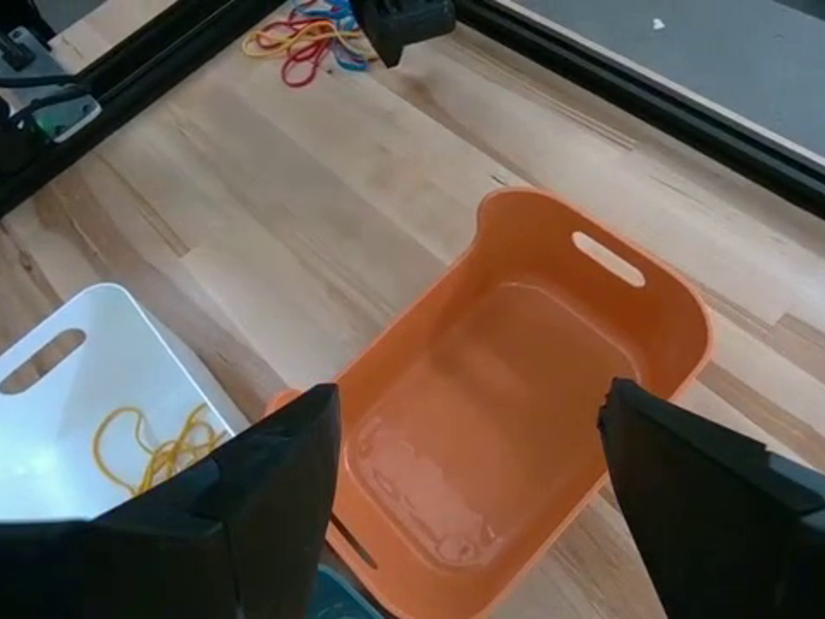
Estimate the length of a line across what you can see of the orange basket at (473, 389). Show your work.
Actual span ≈ 20.9 cm
Opposite edges: (355, 574), (626, 243)
Span in the image = √((626 - 355)² + (574 - 243)²) = 428 px
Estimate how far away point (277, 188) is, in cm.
45.4
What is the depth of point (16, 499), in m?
0.333
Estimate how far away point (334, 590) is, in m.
0.270
